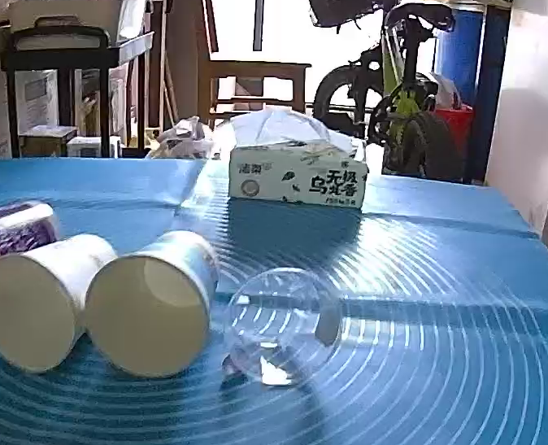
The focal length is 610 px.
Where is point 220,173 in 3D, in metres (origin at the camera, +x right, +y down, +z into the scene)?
(-0.058, -0.054, 0.667)

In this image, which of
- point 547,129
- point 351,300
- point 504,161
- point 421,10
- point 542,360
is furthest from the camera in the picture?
point 504,161

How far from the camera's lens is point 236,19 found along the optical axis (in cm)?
309.3

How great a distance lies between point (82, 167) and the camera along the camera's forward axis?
0.689 meters

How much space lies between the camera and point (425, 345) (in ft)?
1.199

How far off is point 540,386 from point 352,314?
13.2 cm

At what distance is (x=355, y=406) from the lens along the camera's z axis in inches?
11.99

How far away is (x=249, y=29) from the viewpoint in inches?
122.59

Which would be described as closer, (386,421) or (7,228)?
(386,421)

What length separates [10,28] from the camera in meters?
0.903

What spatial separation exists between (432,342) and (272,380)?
0.365ft

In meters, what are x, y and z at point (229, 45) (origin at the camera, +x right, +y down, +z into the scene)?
(-0.231, -0.947, 3.126)

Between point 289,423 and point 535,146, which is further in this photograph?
point 535,146

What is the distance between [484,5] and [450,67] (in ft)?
1.301

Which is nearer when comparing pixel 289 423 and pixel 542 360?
pixel 289 423

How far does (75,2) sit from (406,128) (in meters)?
0.601

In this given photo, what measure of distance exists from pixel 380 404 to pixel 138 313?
0.447 ft

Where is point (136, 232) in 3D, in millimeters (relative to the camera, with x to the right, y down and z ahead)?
(-117, 6, 511)

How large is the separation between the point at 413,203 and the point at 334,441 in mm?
381

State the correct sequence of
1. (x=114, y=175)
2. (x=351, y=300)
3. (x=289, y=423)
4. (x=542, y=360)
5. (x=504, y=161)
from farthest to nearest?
(x=504, y=161)
(x=114, y=175)
(x=351, y=300)
(x=542, y=360)
(x=289, y=423)

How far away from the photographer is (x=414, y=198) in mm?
634

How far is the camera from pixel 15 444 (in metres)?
0.262

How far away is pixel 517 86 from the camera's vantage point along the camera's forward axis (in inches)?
69.25
